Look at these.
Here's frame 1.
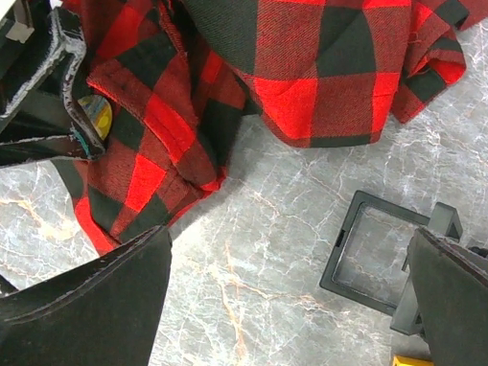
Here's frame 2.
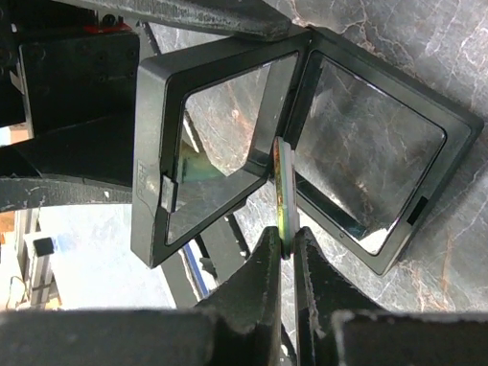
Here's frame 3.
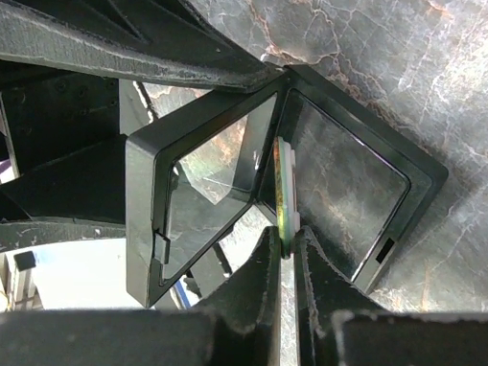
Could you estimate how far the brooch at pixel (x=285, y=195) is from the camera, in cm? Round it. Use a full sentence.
Along the camera's viewing axis, the brooch at pixel (x=285, y=195) is 13 cm out.
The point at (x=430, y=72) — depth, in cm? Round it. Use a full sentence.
In this image, the depth of the point at (x=430, y=72) is roughly 13 cm.
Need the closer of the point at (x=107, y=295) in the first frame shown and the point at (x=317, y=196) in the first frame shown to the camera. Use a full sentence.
Comparing how far the point at (x=107, y=295) in the first frame shown and the point at (x=317, y=196) in the first frame shown are from the camera, the nearer is the point at (x=107, y=295) in the first frame shown.
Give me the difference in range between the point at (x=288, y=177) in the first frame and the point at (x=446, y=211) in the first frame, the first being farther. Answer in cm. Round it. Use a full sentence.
With the point at (x=446, y=211) in the first frame set to zero depth, the point at (x=288, y=177) in the first frame sits at 9 cm.
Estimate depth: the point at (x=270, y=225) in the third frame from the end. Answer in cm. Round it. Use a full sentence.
The distance from the camera to the point at (x=270, y=225) in the third frame from the end is 29 cm.
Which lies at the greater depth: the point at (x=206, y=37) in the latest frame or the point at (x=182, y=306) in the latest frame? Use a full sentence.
Of the point at (x=206, y=37) in the latest frame and the point at (x=182, y=306) in the latest frame, the one sitting further away is the point at (x=182, y=306) in the latest frame.
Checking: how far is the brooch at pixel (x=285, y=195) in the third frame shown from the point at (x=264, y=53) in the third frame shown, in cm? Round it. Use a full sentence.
The Euclidean distance from the brooch at pixel (x=285, y=195) in the third frame shown to the point at (x=264, y=53) in the third frame shown measures 8 cm.
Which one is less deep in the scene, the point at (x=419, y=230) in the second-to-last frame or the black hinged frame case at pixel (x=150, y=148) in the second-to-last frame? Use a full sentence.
Out of the point at (x=419, y=230) in the second-to-last frame and the black hinged frame case at pixel (x=150, y=148) in the second-to-last frame, closest to the camera is the black hinged frame case at pixel (x=150, y=148) in the second-to-last frame.
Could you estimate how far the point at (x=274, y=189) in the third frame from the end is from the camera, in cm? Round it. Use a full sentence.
The distance between the lens and the point at (x=274, y=189) in the third frame from the end is 29 cm.
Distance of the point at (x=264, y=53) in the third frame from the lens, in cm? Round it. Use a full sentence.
In camera coordinates, the point at (x=264, y=53) in the third frame has a depth of 19 cm.
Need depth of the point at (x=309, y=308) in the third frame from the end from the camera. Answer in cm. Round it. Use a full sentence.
Looking through the camera, the point at (x=309, y=308) in the third frame from the end is about 28 cm away.
